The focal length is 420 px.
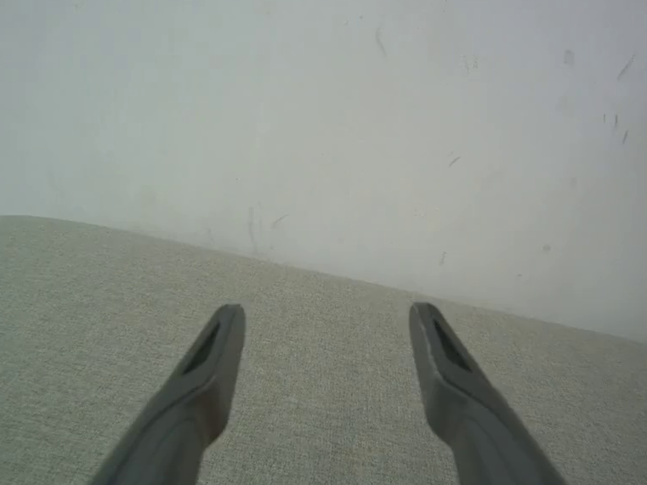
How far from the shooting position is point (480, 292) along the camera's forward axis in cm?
57.5

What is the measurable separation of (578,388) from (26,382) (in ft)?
1.257

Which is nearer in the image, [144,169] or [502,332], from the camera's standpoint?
[502,332]

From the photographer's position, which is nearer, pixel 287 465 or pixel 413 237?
pixel 287 465

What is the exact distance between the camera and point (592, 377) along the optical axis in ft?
1.122

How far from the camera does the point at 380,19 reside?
17.73 inches

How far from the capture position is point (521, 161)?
19.37 inches

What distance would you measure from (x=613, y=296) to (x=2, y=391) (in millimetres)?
658

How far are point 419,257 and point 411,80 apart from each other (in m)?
0.225

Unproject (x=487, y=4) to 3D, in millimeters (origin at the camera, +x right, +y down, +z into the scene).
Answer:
(170, -248, 431)

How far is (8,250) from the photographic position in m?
0.380

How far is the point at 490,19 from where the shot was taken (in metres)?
0.435

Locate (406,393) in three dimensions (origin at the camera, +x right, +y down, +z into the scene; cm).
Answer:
(5.6, 10.2, 27.9)

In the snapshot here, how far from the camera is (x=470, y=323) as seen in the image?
39.5 centimetres

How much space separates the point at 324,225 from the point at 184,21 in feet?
0.936

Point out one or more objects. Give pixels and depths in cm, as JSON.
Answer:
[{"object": "pale wall", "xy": [345, 88], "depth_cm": 48.5}]

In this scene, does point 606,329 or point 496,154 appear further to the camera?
point 606,329

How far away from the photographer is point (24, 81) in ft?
1.732
